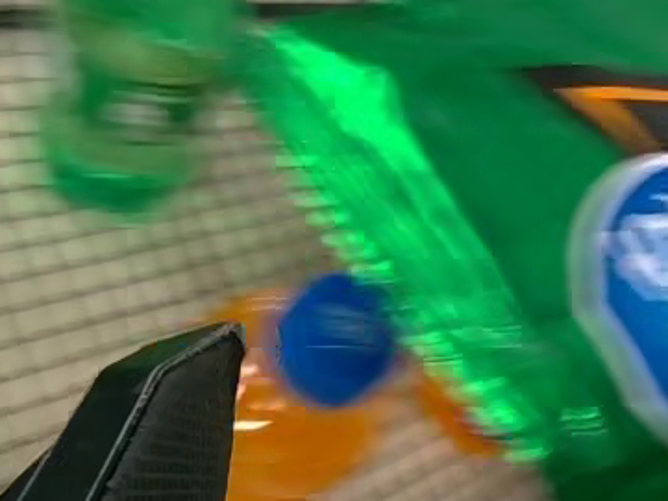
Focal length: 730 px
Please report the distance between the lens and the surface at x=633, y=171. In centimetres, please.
12.4 cm, roughly.
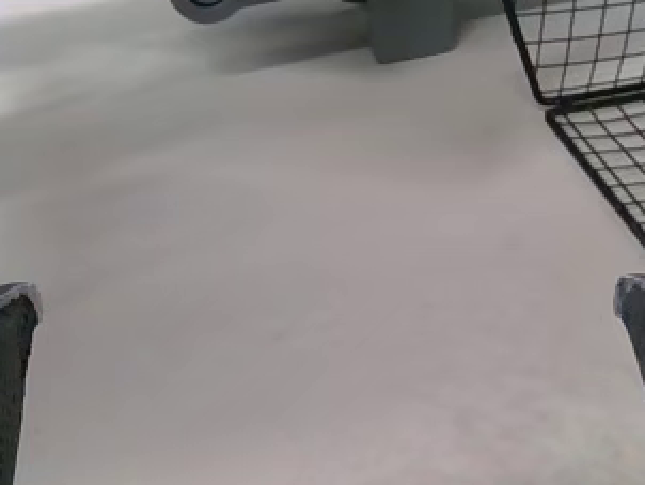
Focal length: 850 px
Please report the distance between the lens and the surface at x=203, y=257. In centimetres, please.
31.7 cm, roughly.
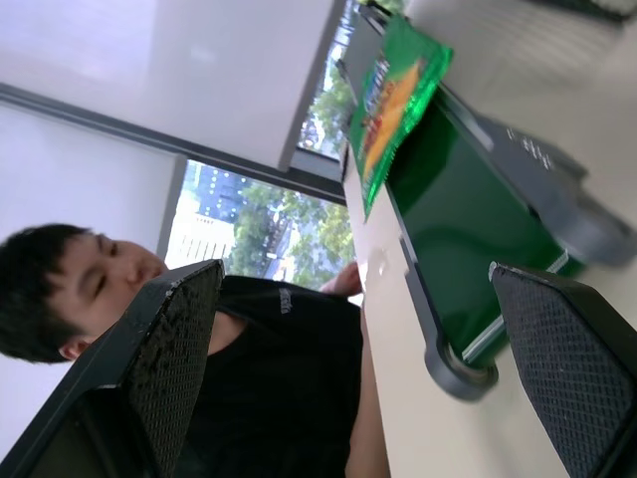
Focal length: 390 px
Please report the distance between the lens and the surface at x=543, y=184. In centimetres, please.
15.8 cm, roughly.
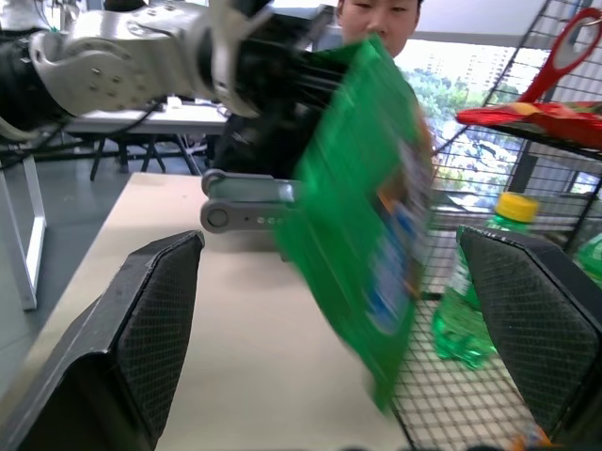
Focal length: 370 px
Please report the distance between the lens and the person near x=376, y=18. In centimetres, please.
64.3 cm, roughly.
